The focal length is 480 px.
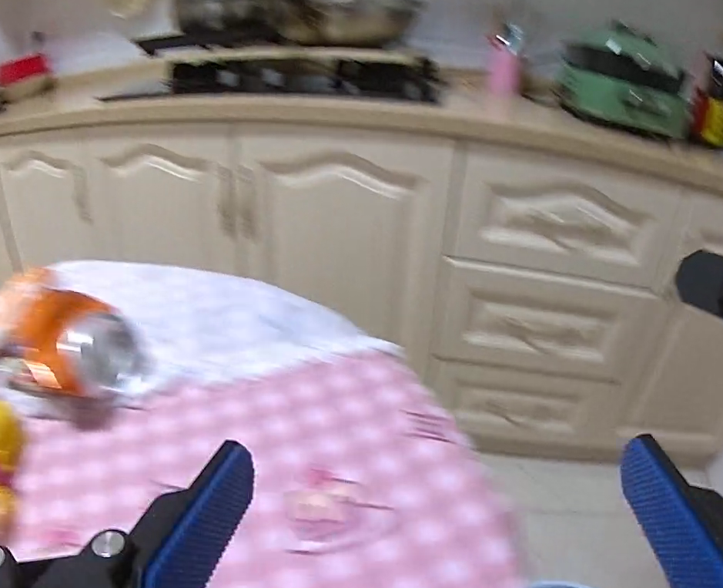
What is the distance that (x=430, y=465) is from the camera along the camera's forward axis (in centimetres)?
25.0

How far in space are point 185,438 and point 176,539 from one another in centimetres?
20.3

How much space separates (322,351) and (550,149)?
0.567 m

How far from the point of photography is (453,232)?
0.820 metres

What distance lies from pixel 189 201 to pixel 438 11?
2.636 ft

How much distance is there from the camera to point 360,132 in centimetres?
76.5

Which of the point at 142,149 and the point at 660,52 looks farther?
the point at 142,149

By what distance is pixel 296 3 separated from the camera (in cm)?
76.4

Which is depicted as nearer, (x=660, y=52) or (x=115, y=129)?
(x=660, y=52)

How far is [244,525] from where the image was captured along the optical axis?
215 mm

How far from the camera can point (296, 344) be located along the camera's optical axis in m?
0.339

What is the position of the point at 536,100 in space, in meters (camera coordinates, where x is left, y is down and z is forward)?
(-0.391, -0.456, 0.985)

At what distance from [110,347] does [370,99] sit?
65.3 cm

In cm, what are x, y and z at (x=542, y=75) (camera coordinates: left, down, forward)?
(-46.6, -59.6, 111.7)

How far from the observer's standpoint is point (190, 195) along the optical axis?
0.896m

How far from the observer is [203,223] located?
924mm

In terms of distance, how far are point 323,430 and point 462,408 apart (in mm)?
818

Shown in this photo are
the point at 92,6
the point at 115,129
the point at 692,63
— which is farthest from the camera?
the point at 92,6

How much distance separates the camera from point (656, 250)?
0.739 metres

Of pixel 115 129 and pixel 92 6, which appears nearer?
pixel 115 129

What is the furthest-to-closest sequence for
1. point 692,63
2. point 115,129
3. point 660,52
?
point 692,63 → point 115,129 → point 660,52

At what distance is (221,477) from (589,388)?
0.996 m

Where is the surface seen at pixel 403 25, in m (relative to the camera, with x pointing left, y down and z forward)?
(-0.069, -0.571, 0.892)
